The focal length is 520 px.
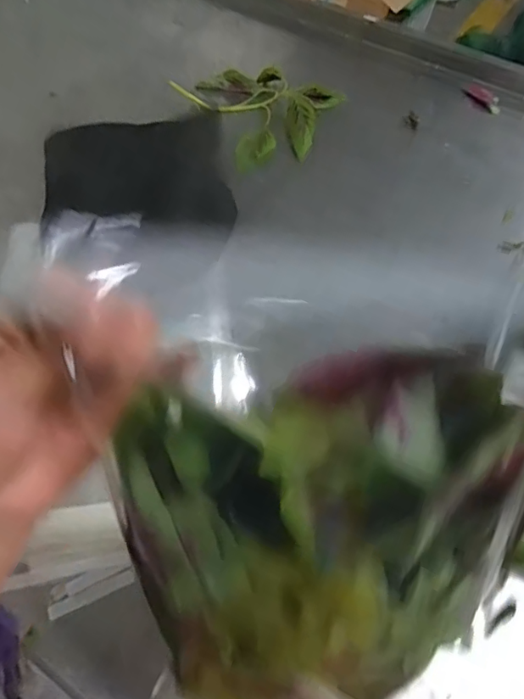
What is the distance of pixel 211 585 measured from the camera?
187 millimetres

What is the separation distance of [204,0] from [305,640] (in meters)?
1.153

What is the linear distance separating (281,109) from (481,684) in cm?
80.4

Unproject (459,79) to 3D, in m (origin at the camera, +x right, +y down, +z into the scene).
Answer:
(0.347, -0.473, 0.917)

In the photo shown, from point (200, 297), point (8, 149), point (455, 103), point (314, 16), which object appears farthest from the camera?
point (314, 16)

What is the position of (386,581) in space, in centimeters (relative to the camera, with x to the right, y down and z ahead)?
(4.2, 7.8, 17.7)

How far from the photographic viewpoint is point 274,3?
3.323ft

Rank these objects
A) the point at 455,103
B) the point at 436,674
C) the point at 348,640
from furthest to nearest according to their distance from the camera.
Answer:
the point at 455,103 > the point at 436,674 > the point at 348,640

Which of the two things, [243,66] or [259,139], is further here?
[243,66]

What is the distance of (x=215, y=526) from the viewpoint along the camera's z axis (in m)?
0.179

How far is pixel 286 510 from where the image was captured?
0.535 feet

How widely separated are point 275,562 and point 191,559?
0.032 metres

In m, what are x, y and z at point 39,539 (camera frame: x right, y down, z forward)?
(-0.209, 0.178, 0.491)

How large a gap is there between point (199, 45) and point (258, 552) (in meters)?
1.097

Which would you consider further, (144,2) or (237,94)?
(144,2)

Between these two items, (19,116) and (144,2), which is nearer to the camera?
(19,116)

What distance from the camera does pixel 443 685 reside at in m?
0.445

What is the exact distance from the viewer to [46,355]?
7.04 inches

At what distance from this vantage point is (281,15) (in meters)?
1.014

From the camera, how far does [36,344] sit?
0.575 ft

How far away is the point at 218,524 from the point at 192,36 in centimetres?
110.0

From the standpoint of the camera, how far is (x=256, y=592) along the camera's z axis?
0.601 ft

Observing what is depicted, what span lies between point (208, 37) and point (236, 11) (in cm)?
7.3
